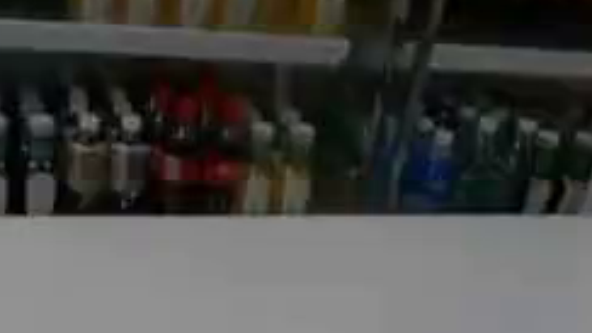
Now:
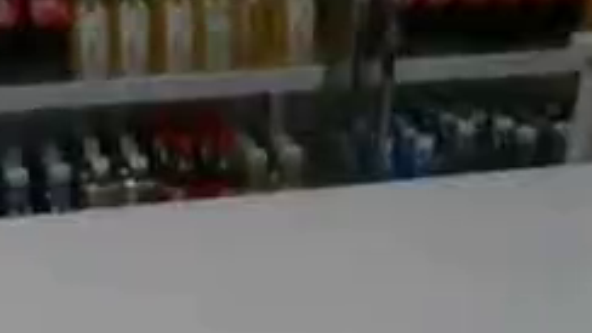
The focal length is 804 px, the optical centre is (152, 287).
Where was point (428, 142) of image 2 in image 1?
[447, 137]
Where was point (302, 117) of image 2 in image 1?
[313, 91]
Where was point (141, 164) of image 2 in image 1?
[134, 125]
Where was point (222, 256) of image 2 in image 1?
[318, 311]
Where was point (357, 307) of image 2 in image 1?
out of view
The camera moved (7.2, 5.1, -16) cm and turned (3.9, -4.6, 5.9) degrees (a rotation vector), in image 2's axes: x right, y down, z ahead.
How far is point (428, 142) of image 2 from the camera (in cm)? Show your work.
Match in image 1: (447, 137)
Lens distortion: small
Corrected for the turn = (447, 137) rotated by (-3.9, 4.6, -5.9) degrees = (504, 156)
Disparity in x = 504 - 428 = 76 px
Pixels from centre = 504 - 152 = 352 px
Depth = (focal length × move right - pixels from centre × move ahead) / disparity = (804 × 7.2 - 352 × (-16)) / 76 = (5788.8 - (-5632)) / 76 = 11420.8 / 76 = 150.3 cm
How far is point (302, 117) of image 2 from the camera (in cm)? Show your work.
Match in image 1: (313, 91)
Lens distortion: small
Corrected for the turn = (313, 91) rotated by (-3.9, 4.6, -5.9) degrees = (360, 126)
Disparity in x = 360 - 302 = 58 px
Pixels from centre = 360 - 152 = 208 px
Depth = (focal length × move right - pixels from centre × move ahead) / disparity = (804 × 7.2 - 208 × (-16)) / 58 = (5788.8 - (-3328)) / 58 = 9116.8 / 58 = 157.2 cm
